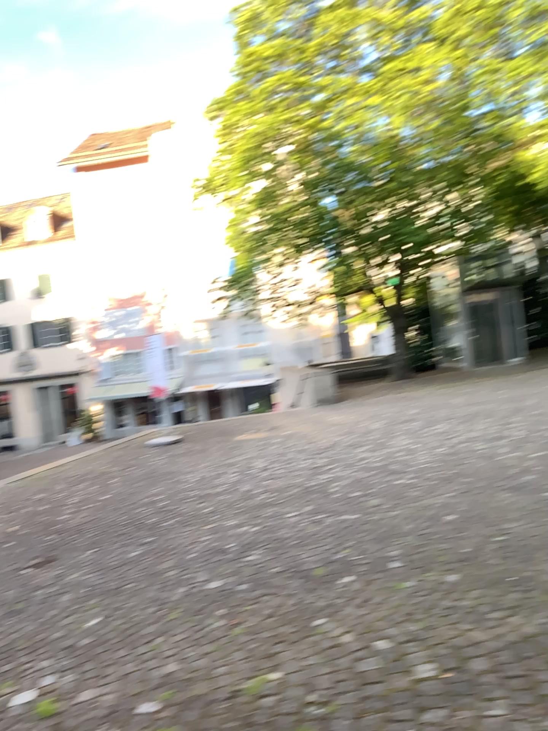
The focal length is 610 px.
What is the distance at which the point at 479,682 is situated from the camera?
233 centimetres

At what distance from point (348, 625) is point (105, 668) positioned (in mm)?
1200

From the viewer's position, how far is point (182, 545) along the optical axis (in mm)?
4859

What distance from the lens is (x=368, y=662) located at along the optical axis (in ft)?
8.54

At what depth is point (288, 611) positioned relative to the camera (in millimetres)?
3277

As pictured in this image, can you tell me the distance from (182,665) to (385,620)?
3.28ft

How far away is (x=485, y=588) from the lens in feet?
10.4

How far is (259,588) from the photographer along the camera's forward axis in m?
3.68

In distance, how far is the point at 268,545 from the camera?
453 centimetres

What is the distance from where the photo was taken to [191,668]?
2807mm

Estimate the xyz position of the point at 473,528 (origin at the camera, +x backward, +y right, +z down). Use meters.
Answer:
(-4.05, 1.34, 1.14)

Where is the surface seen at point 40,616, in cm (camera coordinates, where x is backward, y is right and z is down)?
(-382, -147, 163)

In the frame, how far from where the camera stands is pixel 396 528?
4.33 metres

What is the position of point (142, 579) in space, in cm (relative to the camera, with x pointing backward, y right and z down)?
(-424, -91, 155)
